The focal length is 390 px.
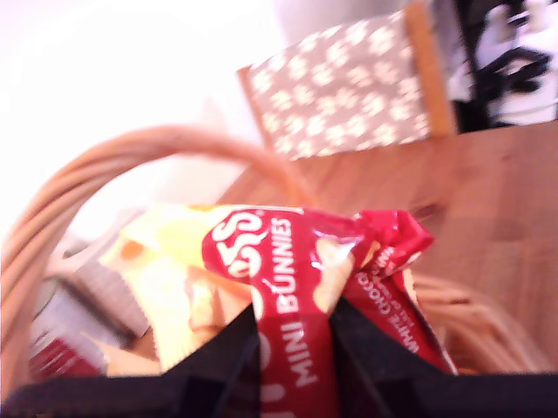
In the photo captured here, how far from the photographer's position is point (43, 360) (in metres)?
0.421

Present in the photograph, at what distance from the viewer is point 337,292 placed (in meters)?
0.105

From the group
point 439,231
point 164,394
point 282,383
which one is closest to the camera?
point 164,394

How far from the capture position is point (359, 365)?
0.082 meters

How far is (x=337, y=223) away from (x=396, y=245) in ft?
0.091

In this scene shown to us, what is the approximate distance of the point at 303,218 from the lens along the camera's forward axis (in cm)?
11.5

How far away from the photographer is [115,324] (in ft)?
1.599

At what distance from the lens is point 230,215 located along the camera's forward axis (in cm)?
11.4

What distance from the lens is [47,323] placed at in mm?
429

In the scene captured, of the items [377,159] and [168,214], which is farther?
[377,159]

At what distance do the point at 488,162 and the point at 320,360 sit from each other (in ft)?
1.422

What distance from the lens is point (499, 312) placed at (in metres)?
0.307

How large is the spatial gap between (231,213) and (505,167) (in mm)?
411

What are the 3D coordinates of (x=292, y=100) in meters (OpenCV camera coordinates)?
(0.012, -0.183, 0.636)

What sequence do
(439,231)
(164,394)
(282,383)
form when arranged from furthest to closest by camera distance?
(439,231) → (282,383) → (164,394)

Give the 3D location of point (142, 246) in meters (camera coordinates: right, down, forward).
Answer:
(-0.045, 0.010, 0.124)

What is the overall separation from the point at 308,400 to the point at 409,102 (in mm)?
518

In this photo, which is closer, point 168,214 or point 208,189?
point 168,214

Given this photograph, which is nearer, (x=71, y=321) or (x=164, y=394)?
(x=164, y=394)

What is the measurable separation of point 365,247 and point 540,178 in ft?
1.183

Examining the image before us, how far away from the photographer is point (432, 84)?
0.517 meters

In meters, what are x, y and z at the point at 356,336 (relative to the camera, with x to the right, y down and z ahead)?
(0.017, 0.029, 0.094)
